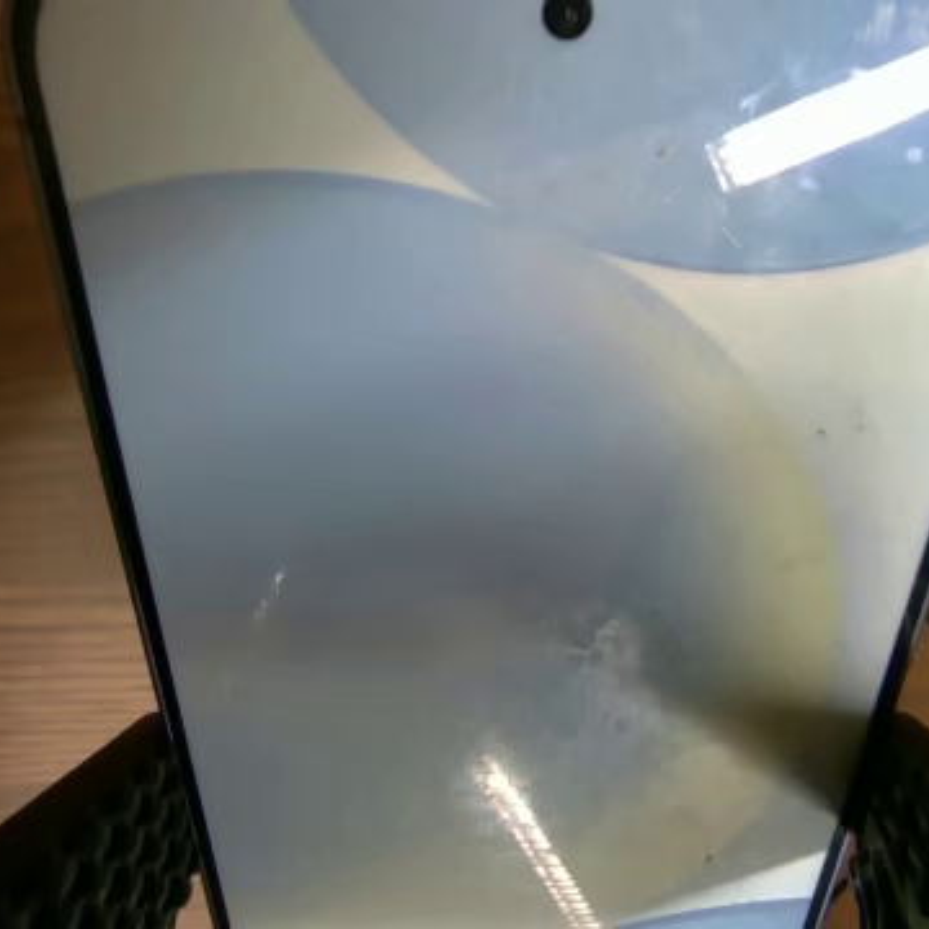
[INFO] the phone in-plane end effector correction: Right: 5mm, up: 57mm
